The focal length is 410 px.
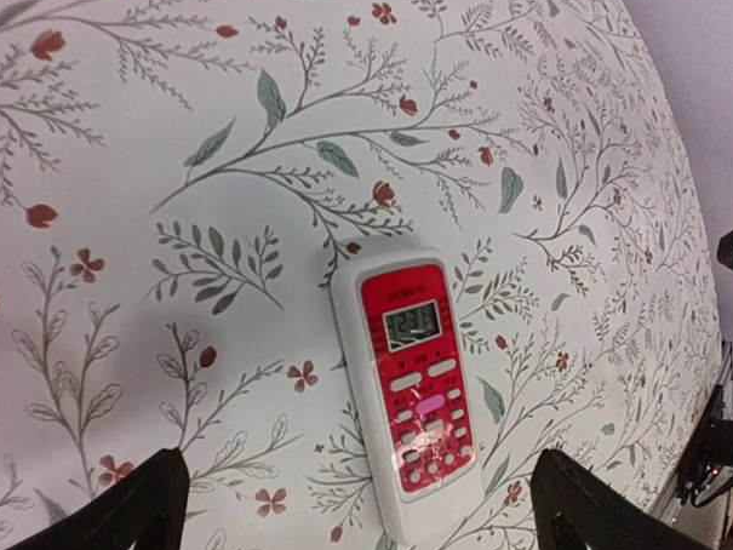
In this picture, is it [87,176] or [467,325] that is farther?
[467,325]

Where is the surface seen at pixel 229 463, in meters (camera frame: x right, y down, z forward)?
(-0.052, 0.072, 0.142)

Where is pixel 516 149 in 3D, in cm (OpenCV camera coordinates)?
(9.4, -7.8, 24.0)

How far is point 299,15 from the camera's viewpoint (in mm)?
174

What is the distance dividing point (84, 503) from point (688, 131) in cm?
73.5

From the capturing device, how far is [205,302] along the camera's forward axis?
0.14m

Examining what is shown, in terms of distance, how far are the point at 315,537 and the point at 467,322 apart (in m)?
0.13

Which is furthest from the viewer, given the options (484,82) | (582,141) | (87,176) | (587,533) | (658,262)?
(658,262)

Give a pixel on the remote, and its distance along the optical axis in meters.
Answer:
[417,389], 0.166 meters

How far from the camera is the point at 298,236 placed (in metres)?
0.17

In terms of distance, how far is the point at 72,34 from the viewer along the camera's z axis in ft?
0.40

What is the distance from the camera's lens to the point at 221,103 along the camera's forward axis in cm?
15.3

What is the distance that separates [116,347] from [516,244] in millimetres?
208

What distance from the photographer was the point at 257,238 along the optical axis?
15.7 cm

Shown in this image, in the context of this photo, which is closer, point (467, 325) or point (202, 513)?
point (202, 513)

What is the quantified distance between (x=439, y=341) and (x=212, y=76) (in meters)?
0.15

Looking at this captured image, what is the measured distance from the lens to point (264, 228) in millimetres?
158

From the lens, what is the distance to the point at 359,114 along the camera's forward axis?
185 mm
